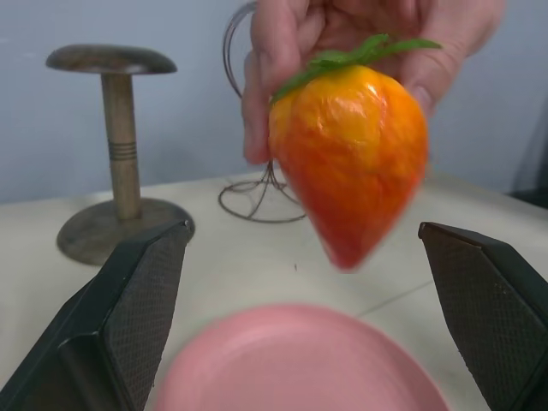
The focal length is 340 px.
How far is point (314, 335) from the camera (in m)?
0.297
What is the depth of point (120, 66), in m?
0.337
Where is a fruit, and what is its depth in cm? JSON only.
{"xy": [348, 158], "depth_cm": 9.3}
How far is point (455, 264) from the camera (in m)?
0.085
